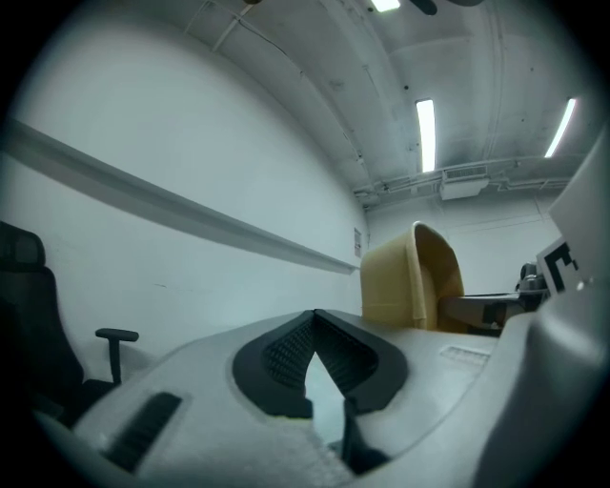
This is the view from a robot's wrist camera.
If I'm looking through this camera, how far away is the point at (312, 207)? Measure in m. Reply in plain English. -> From the lens, the point at (312, 207) is about 1.63 m away.
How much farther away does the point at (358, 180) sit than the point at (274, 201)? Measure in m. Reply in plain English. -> Subtracting the depth of the point at (274, 201) from that of the point at (358, 180) gives 1.40 m.
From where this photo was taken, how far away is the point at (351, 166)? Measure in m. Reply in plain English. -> From where the picture was taken, the point at (351, 166) is about 2.28 m away.
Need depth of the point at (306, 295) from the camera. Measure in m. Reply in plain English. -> The distance between the lens and the point at (306, 295) is 1.63 m.
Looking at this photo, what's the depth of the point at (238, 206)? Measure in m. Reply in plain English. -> The range from the camera to the point at (238, 206) is 0.93 m.
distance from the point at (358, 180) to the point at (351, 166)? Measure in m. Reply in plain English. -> As the crow flies, the point at (358, 180) to the point at (351, 166) is 0.41 m.
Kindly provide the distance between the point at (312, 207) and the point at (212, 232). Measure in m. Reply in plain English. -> The direct distance between the point at (312, 207) and the point at (212, 232) works out to 1.08 m.
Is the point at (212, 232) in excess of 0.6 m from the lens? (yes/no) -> yes
